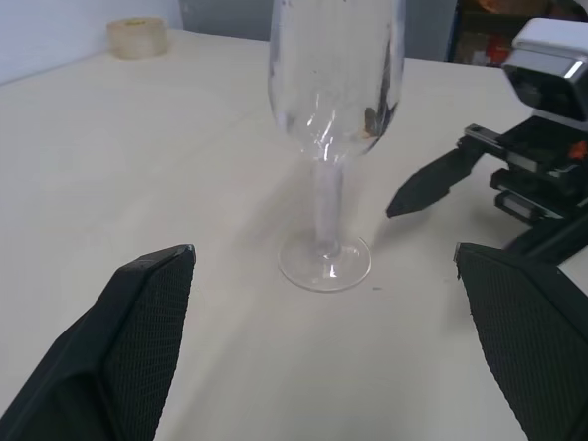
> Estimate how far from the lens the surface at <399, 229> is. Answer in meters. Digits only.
0.300
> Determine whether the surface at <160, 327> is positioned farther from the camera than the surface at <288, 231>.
no
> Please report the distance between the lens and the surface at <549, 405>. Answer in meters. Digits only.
0.068
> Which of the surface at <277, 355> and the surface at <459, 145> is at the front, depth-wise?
surface at <277, 355>
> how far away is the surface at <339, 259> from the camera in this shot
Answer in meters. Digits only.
0.280
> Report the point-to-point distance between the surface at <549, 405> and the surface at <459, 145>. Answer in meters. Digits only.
0.237
